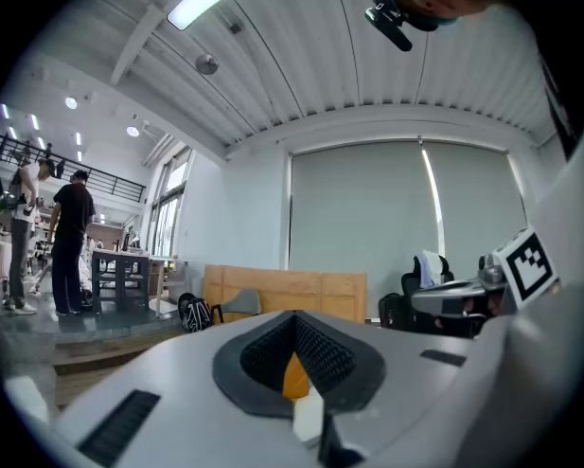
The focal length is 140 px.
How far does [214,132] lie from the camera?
173.3cm

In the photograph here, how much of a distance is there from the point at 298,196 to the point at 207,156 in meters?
1.614

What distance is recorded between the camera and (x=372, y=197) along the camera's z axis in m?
1.435

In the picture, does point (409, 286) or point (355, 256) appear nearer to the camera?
point (409, 286)

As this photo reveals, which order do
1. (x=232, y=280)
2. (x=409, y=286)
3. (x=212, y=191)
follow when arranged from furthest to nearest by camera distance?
(x=212, y=191)
(x=232, y=280)
(x=409, y=286)

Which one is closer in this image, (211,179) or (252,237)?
(252,237)

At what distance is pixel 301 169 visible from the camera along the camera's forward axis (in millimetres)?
1824

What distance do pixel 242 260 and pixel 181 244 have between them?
5.465ft

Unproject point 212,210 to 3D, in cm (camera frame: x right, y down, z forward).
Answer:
(-126.2, -37.5, 208.2)

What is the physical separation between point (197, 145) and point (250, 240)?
1.604 meters

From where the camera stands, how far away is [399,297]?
3.608 ft

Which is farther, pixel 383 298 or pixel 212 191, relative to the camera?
pixel 212 191

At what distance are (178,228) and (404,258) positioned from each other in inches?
146.22

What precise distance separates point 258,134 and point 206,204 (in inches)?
55.12

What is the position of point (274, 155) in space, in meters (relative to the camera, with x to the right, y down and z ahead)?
(-0.228, -1.059, 1.788)

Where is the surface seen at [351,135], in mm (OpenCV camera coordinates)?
(742, -1226, 1510)

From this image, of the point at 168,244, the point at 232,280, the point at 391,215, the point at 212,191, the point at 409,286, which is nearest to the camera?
the point at 409,286

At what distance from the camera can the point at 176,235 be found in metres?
2.488

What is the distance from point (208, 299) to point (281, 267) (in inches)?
45.48

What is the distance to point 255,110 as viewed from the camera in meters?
1.463

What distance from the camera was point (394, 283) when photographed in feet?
4.006

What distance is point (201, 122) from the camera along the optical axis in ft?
4.963

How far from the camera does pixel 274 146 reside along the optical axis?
1824 millimetres
